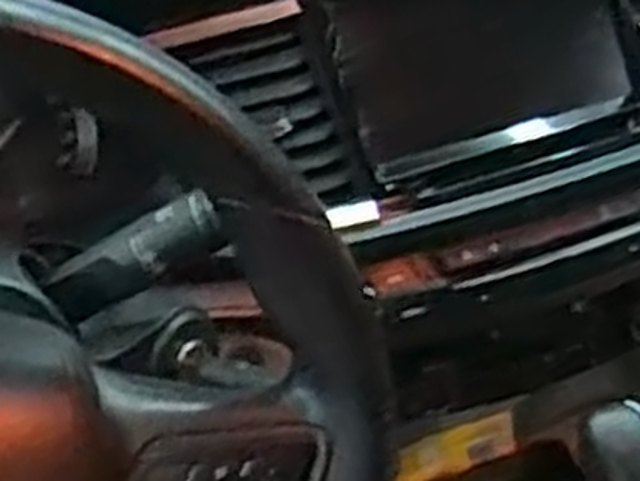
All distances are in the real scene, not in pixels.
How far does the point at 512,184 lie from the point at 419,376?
0.447 ft

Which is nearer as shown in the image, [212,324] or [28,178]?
[212,324]

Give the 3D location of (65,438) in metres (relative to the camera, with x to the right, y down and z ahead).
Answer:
(-0.096, 0.075, 0.463)

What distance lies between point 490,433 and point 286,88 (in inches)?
12.31

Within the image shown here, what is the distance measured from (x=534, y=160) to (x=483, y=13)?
126 millimetres

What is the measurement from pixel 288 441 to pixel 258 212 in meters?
0.091

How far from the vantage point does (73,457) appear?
46.5 centimetres

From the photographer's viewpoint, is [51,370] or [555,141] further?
[555,141]

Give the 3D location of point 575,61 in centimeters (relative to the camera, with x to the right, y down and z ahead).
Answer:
(16.1, -11.2, 77.1)

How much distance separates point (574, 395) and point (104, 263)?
1.310 feet

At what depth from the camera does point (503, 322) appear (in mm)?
765

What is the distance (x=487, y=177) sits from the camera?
72.8 cm

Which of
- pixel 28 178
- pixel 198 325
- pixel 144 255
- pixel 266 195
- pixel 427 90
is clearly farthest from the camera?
pixel 427 90

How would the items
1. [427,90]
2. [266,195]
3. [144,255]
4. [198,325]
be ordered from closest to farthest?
[266,195] → [144,255] → [198,325] → [427,90]

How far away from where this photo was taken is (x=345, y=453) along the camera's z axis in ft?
1.581

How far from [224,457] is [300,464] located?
0.030 meters

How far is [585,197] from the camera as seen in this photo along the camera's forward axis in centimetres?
72.9

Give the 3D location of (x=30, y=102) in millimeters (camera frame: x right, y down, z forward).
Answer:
(-166, -79, 705)

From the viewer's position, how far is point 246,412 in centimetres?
48.0

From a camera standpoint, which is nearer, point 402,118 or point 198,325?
point 198,325

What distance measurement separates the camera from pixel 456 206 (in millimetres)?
731

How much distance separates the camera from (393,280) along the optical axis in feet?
2.280

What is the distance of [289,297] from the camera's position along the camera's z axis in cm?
47.7
